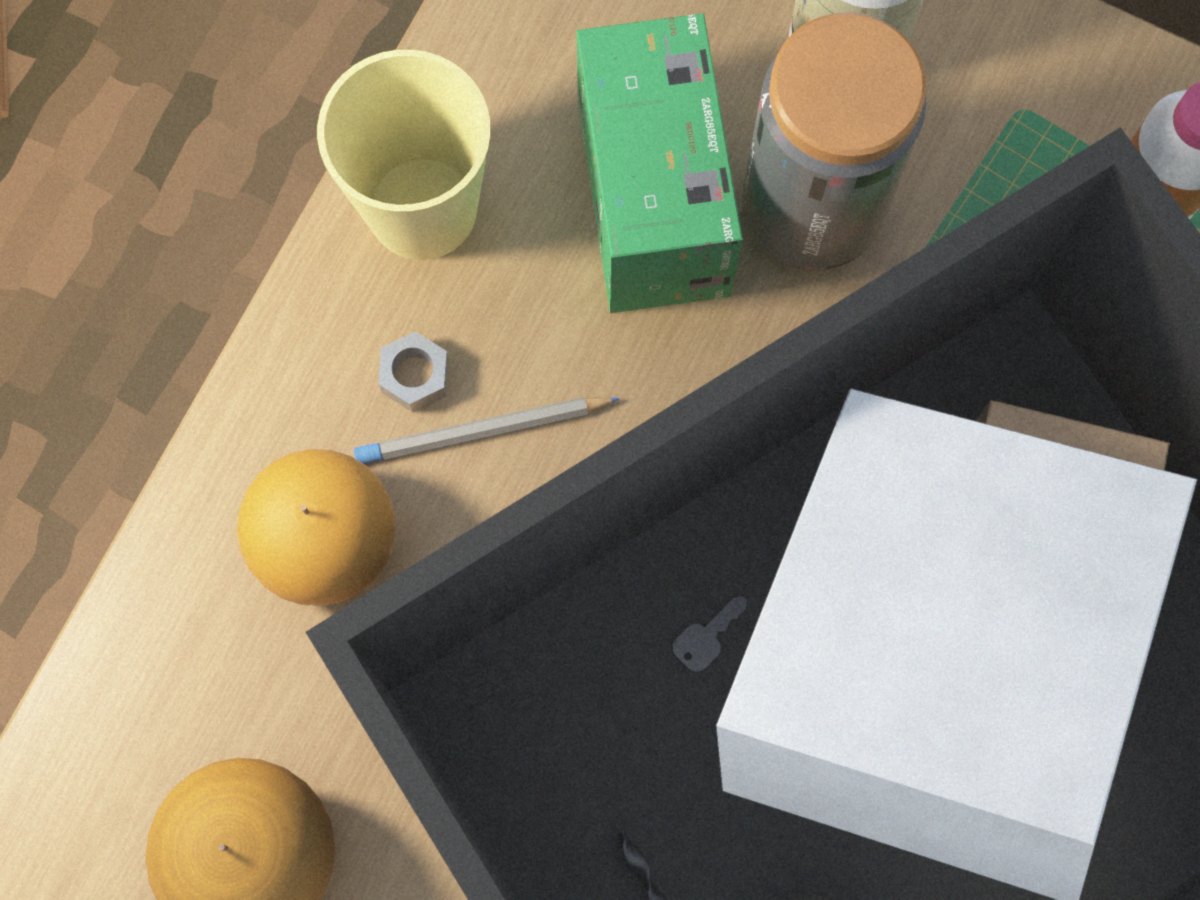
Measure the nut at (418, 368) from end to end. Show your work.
Real span ≈ 3.6 cm
Opposite edges: (380, 387), (447, 355)
Span in pixels = √((447 - 380)² + (387 - 355)²) = 74 px
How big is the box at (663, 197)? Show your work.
Real span ≈ 13.9 cm
Opposite edges: (637, 22), (680, 303)
Span in pixels = √((680 - 637)² + (303 - 22)²) = 284 px
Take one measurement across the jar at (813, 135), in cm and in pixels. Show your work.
Real span ≈ 7.0 cm
Opposite edges: (757, 116), (906, 166)
Span in pixels = √((906 - 757)² + (166 - 116)²) = 157 px
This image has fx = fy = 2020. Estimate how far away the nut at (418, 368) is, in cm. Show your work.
Depth = focal length · real span / span in pixels = 2020 · 3.6 / 74 = 98.3 cm
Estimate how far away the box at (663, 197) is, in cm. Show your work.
Depth = focal length · real span / span in pixels = 2020 · 13.9 / 284 = 98.9 cm
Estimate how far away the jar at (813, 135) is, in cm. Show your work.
Depth = focal length · real span / span in pixels = 2020 · 7.0 / 157 = 90.1 cm
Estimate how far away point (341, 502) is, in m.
0.92
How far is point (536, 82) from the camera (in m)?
1.04
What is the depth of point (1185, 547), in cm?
98.2
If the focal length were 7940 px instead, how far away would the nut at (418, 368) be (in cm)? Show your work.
Depth = focal length · real span / span in pixels = 7940 · 3.6 / 74 = 386.3 cm
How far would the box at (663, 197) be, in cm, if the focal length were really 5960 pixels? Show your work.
Depth = focal length · real span / span in pixels = 5960 · 13.9 / 284 = 291.7 cm
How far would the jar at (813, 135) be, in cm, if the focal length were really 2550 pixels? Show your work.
Depth = focal length · real span / span in pixels = 2550 · 7.0 / 157 = 113.7 cm
